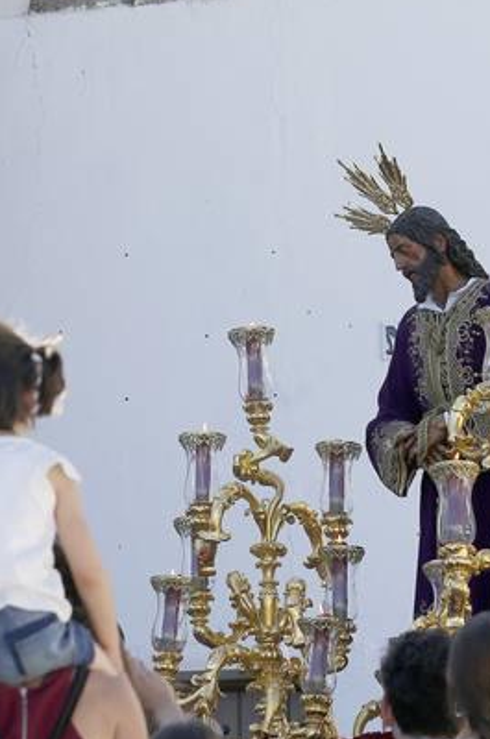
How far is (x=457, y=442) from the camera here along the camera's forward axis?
13968mm

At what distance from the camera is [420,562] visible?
594 inches

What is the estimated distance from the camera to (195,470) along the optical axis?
1471cm

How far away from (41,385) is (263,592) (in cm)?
682

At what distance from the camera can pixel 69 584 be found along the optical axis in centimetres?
821

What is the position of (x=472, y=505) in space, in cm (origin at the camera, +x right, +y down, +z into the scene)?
(53, 32, 1461)

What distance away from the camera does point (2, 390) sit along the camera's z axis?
800 cm

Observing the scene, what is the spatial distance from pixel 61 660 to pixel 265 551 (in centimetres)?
694

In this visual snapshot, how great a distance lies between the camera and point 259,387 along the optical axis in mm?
14417

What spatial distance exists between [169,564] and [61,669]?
1211 cm

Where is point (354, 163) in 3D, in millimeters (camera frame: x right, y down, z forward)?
(356, -672, 20458)

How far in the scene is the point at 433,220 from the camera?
15140 millimetres

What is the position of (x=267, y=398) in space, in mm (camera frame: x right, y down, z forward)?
(51, 67, 14573)

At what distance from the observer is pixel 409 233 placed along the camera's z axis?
49.7 feet

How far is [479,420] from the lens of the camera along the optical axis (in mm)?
14388
